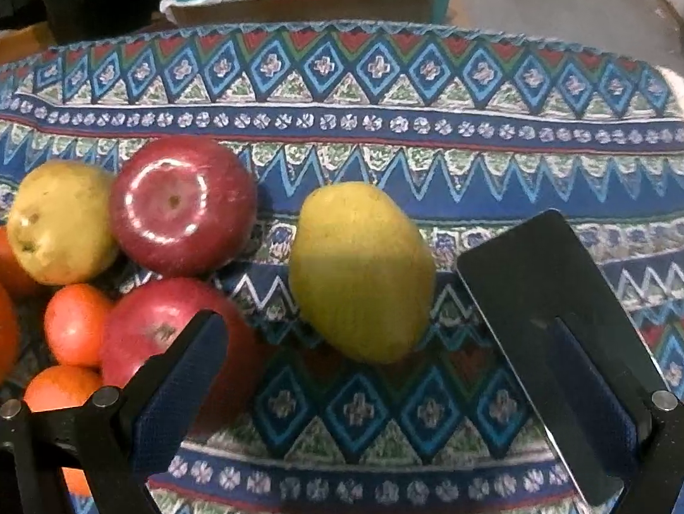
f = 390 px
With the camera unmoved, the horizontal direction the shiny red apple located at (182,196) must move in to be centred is right.
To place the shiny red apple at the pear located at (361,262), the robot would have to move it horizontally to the right in the image.
